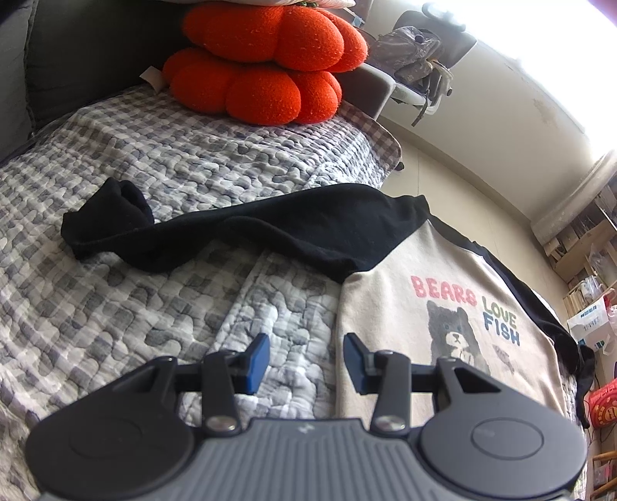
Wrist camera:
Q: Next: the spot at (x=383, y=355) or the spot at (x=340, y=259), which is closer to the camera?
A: That's the spot at (x=383, y=355).
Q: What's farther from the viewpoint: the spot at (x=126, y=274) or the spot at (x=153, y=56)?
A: Farther: the spot at (x=153, y=56)
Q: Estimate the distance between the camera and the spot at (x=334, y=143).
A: About 51.3 cm.
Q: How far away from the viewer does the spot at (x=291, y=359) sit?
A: I'd estimate 20.4 cm.
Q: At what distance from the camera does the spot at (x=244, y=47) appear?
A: The spot at (x=244, y=47) sits about 35.0 cm away.
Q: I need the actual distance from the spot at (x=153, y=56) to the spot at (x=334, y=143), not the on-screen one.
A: My estimate is 44.7 cm.
